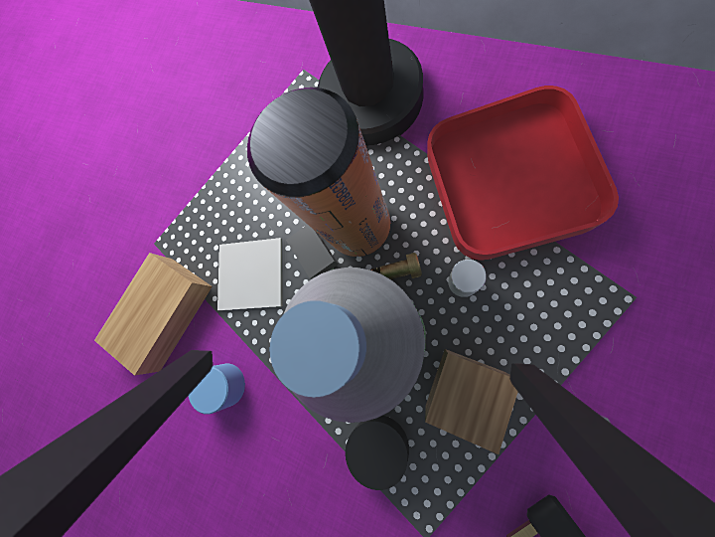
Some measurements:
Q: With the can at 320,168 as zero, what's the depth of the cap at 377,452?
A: around 84 mm
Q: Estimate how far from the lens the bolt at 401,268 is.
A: around 245 mm
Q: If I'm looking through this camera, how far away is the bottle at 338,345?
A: around 104 mm
